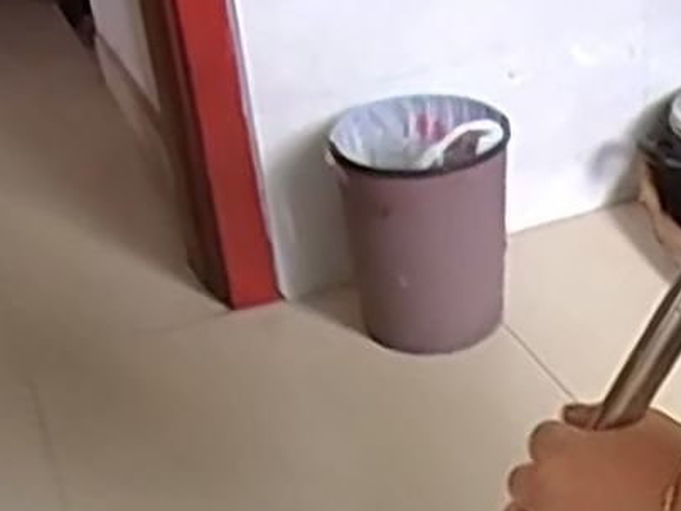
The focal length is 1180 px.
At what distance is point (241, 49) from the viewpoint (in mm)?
1519

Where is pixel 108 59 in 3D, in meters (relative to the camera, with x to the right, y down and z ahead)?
(-0.465, -0.393, 2.405)

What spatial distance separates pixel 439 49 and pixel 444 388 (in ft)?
1.629

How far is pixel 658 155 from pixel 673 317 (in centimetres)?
131.7

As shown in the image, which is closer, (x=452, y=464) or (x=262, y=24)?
(x=262, y=24)

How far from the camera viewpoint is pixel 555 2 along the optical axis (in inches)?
67.76

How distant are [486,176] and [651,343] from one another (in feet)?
3.310

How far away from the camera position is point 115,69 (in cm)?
237.8

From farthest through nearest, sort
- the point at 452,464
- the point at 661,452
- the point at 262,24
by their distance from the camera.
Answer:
1. the point at 452,464
2. the point at 262,24
3. the point at 661,452

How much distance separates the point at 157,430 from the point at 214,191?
0.337 metres

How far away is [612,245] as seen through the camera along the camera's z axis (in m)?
1.846

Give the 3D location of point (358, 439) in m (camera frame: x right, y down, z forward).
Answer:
(0.026, 0.263, 1.694)

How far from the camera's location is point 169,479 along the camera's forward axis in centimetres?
157.8

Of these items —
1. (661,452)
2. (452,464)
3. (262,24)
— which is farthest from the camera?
(452,464)

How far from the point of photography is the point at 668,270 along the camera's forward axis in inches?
66.13

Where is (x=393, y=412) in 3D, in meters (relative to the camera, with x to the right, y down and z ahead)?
(0.078, 0.228, 1.720)

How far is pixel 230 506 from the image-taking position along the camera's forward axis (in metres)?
1.598

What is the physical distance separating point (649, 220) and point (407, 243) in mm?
472

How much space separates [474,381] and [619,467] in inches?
50.07

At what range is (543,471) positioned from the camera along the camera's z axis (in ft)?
1.714

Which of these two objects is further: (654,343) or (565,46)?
(565,46)

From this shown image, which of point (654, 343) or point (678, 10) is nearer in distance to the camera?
point (654, 343)

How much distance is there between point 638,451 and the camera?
0.501 metres
